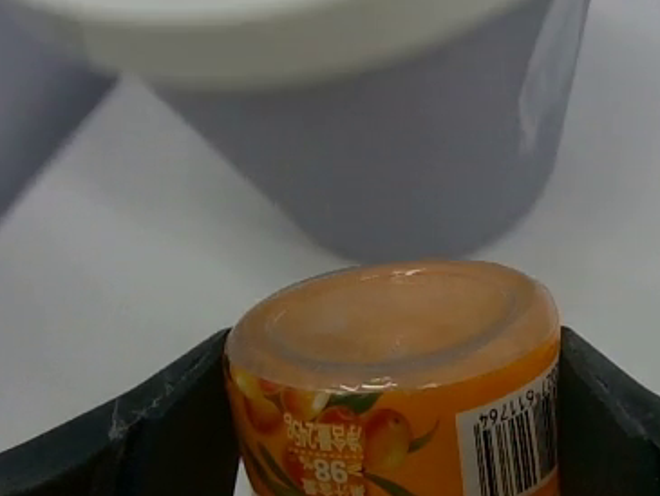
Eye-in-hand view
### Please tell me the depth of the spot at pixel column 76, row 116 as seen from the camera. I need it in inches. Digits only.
21

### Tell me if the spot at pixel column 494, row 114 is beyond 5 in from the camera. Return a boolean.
True

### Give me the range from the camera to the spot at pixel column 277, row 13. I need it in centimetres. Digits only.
18

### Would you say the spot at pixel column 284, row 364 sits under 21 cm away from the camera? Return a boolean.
True

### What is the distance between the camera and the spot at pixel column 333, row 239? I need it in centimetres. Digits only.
41

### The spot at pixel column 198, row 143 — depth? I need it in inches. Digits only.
19

